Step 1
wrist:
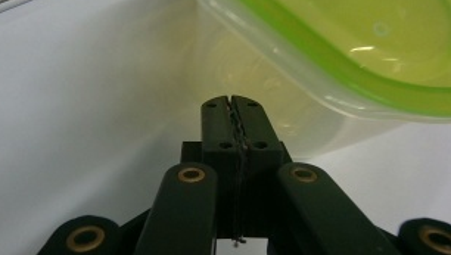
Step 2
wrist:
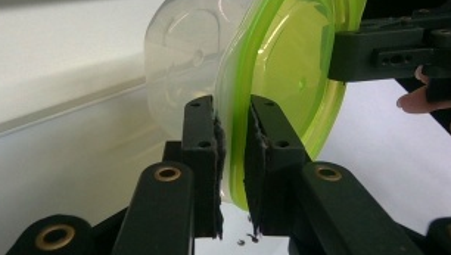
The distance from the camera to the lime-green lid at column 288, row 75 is 0.148 metres.
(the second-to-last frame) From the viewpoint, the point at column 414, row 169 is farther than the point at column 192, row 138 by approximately 0.022 metres.
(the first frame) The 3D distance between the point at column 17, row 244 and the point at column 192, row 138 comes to 0.068 metres.
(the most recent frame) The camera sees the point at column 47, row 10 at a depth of 0.206 metres.
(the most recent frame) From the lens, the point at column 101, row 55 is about 0.209 metres away.
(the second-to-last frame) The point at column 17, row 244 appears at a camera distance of 0.095 metres.
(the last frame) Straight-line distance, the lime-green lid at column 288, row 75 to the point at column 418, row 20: 0.080 metres.
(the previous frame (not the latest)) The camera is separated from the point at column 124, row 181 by 0.113 metres.
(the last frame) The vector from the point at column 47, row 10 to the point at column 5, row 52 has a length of 0.049 metres.
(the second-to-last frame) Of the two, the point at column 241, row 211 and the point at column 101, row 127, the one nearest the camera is the point at column 241, row 211.
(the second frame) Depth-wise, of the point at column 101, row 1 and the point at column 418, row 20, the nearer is the point at column 418, row 20.
